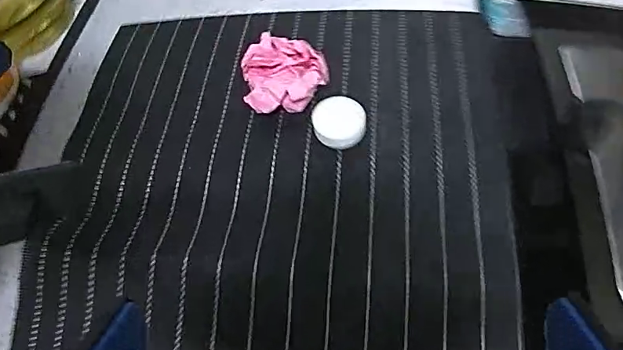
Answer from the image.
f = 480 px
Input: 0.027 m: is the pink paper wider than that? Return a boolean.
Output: true
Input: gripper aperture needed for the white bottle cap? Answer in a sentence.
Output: It measures about 0.033 m.
